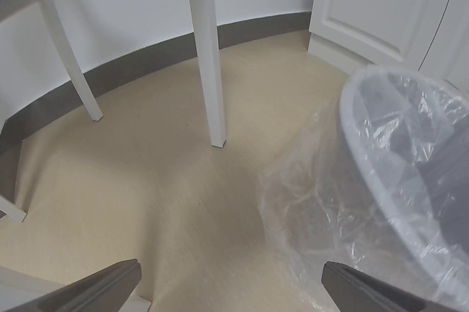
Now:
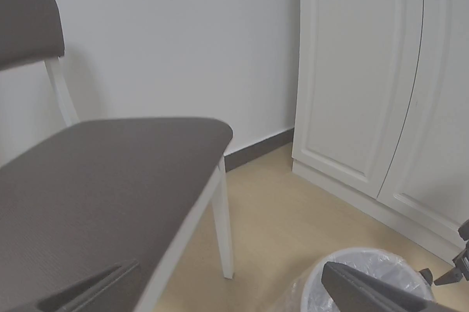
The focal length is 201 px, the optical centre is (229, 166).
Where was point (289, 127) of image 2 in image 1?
[307, 7]
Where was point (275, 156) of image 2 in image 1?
[289, 37]
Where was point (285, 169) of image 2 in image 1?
[300, 48]
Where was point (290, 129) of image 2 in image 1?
[308, 10]
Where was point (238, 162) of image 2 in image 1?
[242, 38]
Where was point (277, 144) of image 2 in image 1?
[292, 28]
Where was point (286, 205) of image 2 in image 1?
[298, 79]
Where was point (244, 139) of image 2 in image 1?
[251, 8]
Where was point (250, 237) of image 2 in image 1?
[250, 104]
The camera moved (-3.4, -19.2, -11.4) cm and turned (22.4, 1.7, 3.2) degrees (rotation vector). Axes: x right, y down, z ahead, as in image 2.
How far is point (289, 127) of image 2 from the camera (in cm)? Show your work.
In image 1: (307, 7)
Lens distortion: too large to triangulate
Depth ≈ 114.4 cm
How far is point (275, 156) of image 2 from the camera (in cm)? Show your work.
In image 1: (289, 37)
Lens distortion: too large to triangulate
Depth ≈ 108.0 cm
